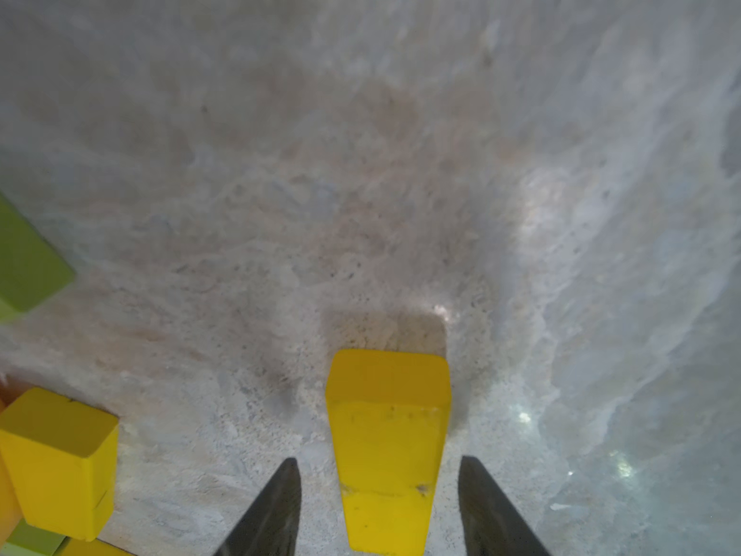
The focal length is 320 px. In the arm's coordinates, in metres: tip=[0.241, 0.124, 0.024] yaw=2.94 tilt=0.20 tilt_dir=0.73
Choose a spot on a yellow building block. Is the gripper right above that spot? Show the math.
Yellow building block: pixel (389, 390)
Going straight down, the gripper lands at: (387, 425)
Offset right in the picture: about 0.001 m
Offset up in the picture: about 0.035 m
Picture right, in the arm's axes = (cos(yaw), sin(yaw)) = (cos(2.94), sin(2.94)) = (-0.980, 0.200)
Picture up, in the arm's axes = (-sin(yaw), cos(yaw)) = (-0.200, -0.980)
Move = offset right * picture right + offset up * picture up = 0.001 * (-0.980, 0.200) + 0.035 * (-0.200, -0.980) = (-0.008, -0.034) m
New position = tip + move = (0.241, 0.124) + (-0.008, -0.034) = (0.233, 0.090) m
Length of the move = sqrt((-0.008)^2 + (-0.034)^2) = 0.035 m
Lined up (within 0.02 m)? 0.035 >= 0.02, so no
